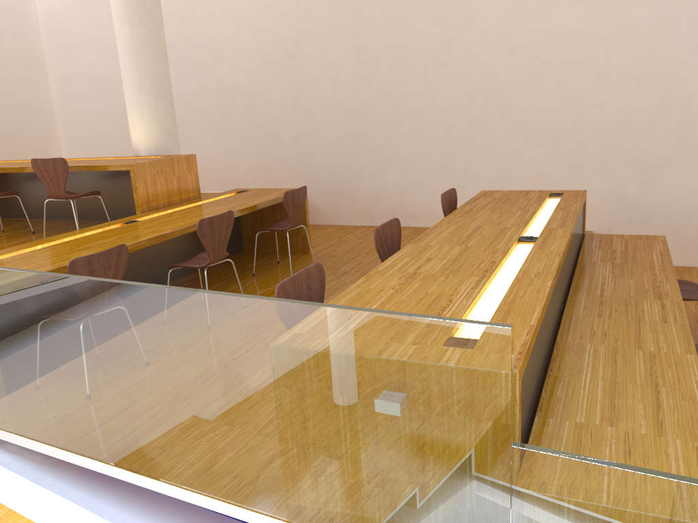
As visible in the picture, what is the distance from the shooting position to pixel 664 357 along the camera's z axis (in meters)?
2.34

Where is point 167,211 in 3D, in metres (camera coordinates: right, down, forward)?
(-1.42, -0.39, 4.72)

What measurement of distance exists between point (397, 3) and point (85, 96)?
4.38 meters

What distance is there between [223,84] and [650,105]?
4.50 m

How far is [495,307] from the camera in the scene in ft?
7.06

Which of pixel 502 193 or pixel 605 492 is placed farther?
pixel 502 193

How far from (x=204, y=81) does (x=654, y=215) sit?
5.06 metres

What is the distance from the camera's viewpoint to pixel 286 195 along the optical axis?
15.4 ft

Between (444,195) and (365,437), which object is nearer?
(365,437)

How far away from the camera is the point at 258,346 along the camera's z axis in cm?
185

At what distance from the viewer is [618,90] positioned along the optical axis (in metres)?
5.39

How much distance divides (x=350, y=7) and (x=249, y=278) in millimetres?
3132

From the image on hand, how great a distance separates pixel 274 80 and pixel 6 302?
4851 mm

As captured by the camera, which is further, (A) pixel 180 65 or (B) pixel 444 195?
(A) pixel 180 65

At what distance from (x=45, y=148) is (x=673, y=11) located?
7.44 meters

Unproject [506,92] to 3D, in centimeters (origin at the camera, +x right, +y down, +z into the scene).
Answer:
(151, -162, 578)

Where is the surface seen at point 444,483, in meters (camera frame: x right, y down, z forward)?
(0.26, 0.61, 1.65)

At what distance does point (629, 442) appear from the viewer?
179 cm

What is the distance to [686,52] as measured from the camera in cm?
512

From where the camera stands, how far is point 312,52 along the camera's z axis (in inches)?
255

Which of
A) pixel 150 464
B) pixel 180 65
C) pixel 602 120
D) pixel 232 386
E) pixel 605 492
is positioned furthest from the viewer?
pixel 180 65

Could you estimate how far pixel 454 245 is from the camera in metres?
3.00

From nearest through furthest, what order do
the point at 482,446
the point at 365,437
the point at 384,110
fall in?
the point at 482,446
the point at 365,437
the point at 384,110
